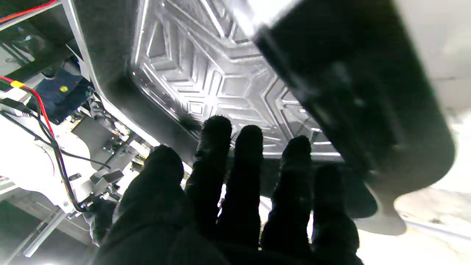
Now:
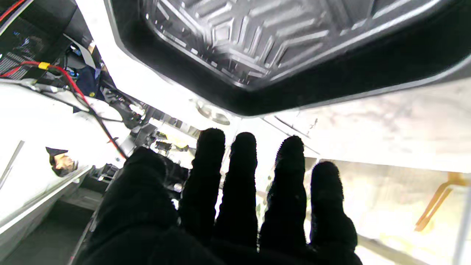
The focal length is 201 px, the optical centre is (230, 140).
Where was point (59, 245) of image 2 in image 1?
out of view
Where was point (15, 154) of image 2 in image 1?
out of view
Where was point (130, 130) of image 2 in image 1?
[93, 172]
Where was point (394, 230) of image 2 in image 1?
out of view
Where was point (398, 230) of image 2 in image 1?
out of view
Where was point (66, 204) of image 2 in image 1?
[12, 207]
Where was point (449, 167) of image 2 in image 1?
out of view
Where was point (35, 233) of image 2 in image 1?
out of view
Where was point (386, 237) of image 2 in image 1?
out of view
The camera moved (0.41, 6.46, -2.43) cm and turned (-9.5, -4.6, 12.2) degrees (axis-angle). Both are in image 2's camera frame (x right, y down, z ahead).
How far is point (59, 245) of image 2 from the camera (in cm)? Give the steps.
In image 1: out of view, so can't triangulate
Estimated depth ≈ 372.6 cm
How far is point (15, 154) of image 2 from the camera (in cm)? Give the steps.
In image 1: out of view, so can't triangulate
Estimated depth ≈ 295.6 cm
